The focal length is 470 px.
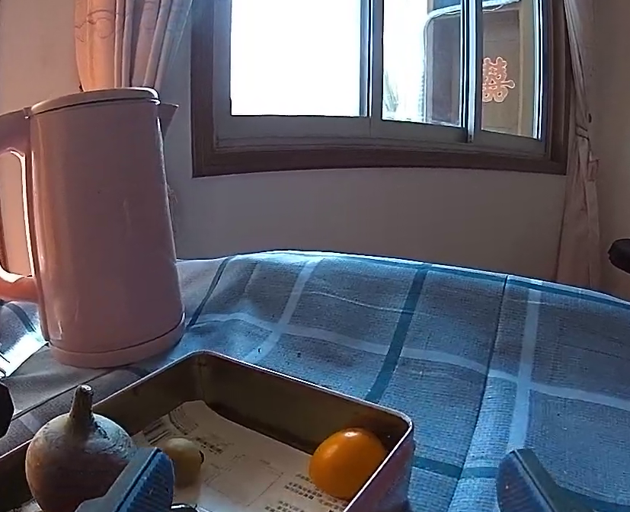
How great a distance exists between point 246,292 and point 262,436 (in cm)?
19.8

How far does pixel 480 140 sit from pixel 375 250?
728mm

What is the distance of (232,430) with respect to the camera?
27.1cm

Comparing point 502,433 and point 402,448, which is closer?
point 402,448

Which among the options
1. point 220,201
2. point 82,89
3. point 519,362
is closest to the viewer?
point 519,362

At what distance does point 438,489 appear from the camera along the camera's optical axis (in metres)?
0.223

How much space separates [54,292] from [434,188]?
144.5cm

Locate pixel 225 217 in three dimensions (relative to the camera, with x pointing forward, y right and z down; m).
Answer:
(1.201, -0.230, -0.103)

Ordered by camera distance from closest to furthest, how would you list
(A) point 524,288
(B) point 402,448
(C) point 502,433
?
(B) point 402,448
(C) point 502,433
(A) point 524,288

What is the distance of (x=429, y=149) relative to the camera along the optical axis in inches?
61.96

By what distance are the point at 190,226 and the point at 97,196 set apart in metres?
0.811

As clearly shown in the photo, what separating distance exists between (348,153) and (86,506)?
53.42 inches

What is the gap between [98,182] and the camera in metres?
0.345

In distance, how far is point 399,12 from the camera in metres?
1.502

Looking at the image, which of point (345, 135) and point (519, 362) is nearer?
point (519, 362)

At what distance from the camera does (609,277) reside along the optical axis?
2059 millimetres

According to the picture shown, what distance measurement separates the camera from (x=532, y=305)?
0.357 metres

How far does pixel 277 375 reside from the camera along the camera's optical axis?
0.828ft

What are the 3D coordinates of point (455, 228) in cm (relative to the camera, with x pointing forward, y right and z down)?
(172.8, 53.3, -11.1)

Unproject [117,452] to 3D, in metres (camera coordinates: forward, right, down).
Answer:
(0.155, -0.076, 0.072)

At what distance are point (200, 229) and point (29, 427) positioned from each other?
0.930 m

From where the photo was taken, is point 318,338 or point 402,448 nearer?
point 402,448

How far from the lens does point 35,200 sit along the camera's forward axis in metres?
0.341
